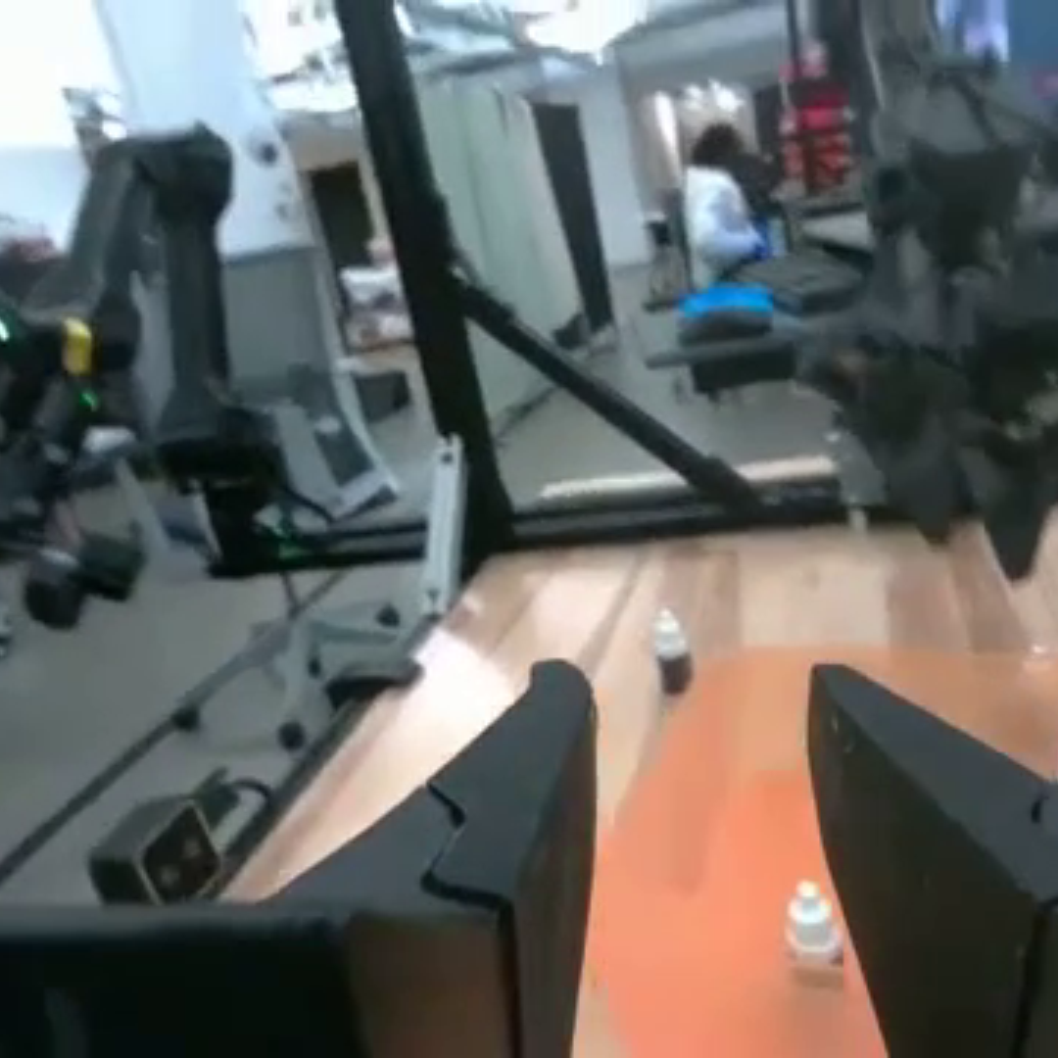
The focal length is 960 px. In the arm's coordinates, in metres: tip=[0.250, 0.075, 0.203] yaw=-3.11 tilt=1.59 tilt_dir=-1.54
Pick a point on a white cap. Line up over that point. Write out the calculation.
White cap: at (815, 936)
Where the gripper would land: below the picture
Offset right in the picture ≈ 0.034 m
Offset up in the picture ≈ 0.158 m
Picture right, in the arm's axes = (cos(yaw), sin(yaw)) = (cos(-3.11), sin(-3.11)) = (-1.000, -0.032)
Picture up, in the arm's axes = (-sin(yaw), cos(yaw)) = (0.032, -1.000)
Move = offset right × picture right + offset up × picture up = 0.034 × (-1.000, -0.032) + 0.158 × (0.032, -1.000) = (-0.029, -0.159) m
Target = tip + move = (0.250, 0.075) + (-0.029, -0.159) = (0.221, -0.084) m
Length of the move = √((-0.029)² + (-0.159)²) = 0.162 m
Lined up before moving (within 0.02 m)? 0.162 ≥ 0.02, so no
